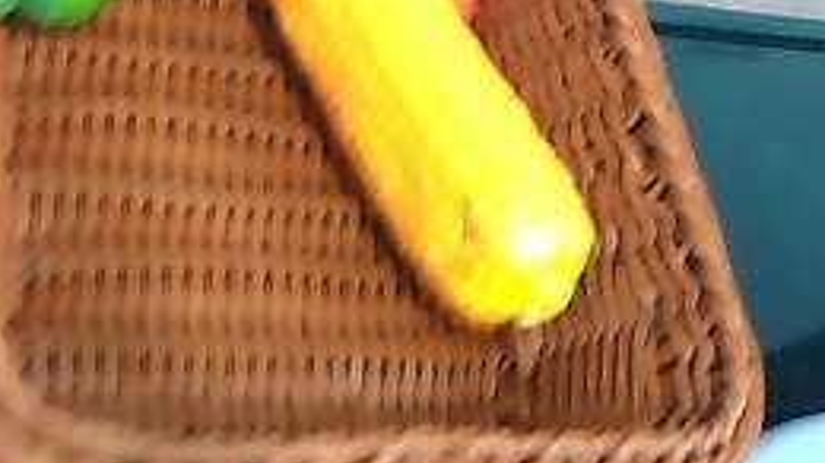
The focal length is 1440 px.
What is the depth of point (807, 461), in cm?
41.6
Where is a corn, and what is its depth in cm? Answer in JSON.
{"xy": [474, 198], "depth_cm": 35.3}
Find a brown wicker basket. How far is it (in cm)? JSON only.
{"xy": [166, 318], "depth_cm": 34.5}
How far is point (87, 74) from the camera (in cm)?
37.1
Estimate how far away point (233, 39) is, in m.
0.40
